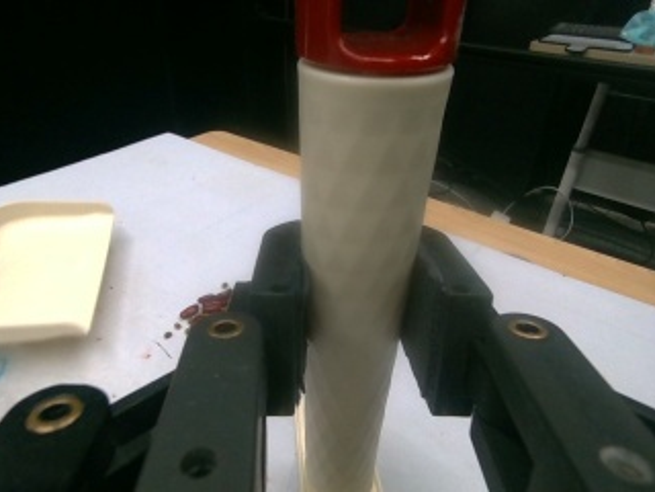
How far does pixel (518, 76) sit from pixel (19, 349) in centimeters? 170.4 centimeters
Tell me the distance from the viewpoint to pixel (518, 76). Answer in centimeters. 159.4 centimeters
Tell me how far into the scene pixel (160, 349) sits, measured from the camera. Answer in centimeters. 32.7 centimeters
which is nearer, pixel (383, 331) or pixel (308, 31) pixel (308, 31)
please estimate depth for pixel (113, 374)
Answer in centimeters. 30.6 centimeters
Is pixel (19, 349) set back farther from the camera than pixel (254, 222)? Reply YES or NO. NO
